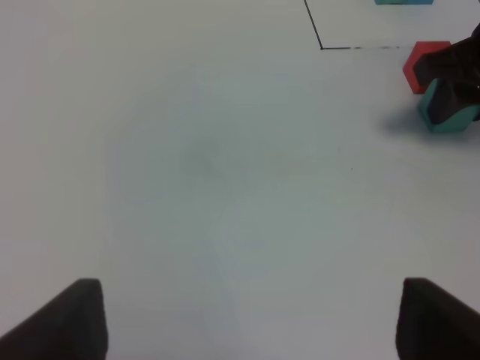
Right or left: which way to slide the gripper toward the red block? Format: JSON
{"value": "right"}

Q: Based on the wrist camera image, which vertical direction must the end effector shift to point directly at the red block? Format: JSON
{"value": "up"}

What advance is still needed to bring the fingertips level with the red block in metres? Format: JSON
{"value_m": 0.401}

